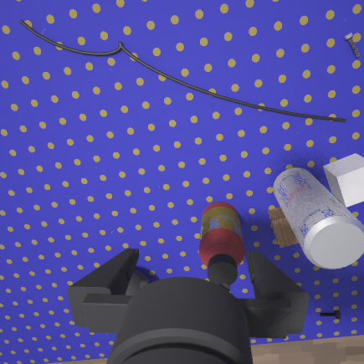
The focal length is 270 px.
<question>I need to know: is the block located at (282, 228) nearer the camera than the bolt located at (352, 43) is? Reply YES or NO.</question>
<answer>NO</answer>
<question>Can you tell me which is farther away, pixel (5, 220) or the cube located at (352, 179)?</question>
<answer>pixel (5, 220)</answer>
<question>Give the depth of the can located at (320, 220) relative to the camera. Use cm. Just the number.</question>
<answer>21.2</answer>
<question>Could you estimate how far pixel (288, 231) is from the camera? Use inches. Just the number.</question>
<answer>12.9</answer>
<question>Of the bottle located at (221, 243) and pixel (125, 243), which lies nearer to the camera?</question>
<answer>bottle located at (221, 243)</answer>
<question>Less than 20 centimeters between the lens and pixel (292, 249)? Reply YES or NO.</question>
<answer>NO</answer>
